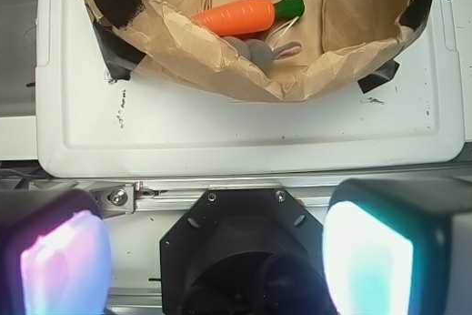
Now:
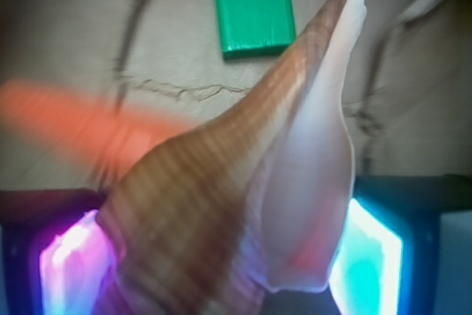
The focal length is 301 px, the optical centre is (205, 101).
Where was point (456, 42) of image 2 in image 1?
out of view
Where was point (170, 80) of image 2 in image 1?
out of view
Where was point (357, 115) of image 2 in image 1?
out of view
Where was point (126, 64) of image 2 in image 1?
out of view
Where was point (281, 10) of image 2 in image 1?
out of view
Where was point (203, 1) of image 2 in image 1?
out of view
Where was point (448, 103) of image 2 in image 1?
out of view
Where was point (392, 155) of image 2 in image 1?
out of view
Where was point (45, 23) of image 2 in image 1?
out of view
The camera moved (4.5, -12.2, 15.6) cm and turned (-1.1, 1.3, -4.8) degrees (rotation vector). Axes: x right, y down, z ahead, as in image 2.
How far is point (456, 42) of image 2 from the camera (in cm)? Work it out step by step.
Match in image 1: out of view, so can't triangulate
Depth by eye ≈ 12.6 cm
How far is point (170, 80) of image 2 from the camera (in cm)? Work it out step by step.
Match in image 1: out of view, so can't triangulate
Depth by eye ≈ 13.0 cm
